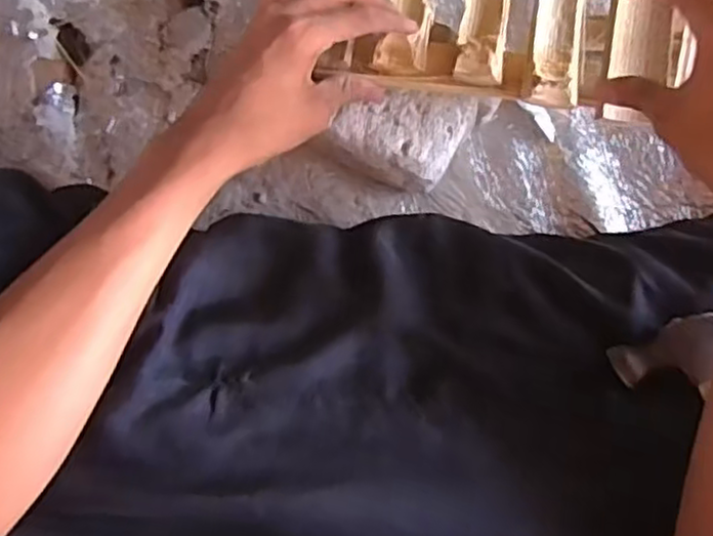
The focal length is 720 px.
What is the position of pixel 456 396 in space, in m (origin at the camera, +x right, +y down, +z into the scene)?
(0.059, 0.071, 0.437)

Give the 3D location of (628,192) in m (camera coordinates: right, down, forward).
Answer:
(0.222, -0.065, 0.578)

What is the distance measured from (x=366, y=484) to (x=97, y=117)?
0.37 meters

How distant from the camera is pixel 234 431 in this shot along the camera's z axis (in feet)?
1.40

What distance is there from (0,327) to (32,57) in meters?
0.30

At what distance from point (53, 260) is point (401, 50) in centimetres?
25.7

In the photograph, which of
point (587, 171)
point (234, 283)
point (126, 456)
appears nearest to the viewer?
point (126, 456)

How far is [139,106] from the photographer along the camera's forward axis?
1.927 ft

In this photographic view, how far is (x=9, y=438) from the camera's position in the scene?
0.38 metres

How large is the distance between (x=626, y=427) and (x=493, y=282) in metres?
0.12

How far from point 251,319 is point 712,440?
0.27 m

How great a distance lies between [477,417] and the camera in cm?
43.2

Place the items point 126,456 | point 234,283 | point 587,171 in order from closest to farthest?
point 126,456, point 234,283, point 587,171

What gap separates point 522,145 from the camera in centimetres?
57.9

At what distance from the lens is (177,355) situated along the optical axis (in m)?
0.44

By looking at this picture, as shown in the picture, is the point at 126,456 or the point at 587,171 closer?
the point at 126,456

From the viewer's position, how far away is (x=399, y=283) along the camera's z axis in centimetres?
49.0

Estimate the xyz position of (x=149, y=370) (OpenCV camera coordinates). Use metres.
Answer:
(-0.115, 0.053, 0.422)

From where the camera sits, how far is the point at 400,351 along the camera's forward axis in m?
0.45

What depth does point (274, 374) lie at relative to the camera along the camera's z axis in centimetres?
43.7

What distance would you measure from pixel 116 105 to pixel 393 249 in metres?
0.26

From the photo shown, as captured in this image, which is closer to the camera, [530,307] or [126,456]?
[126,456]
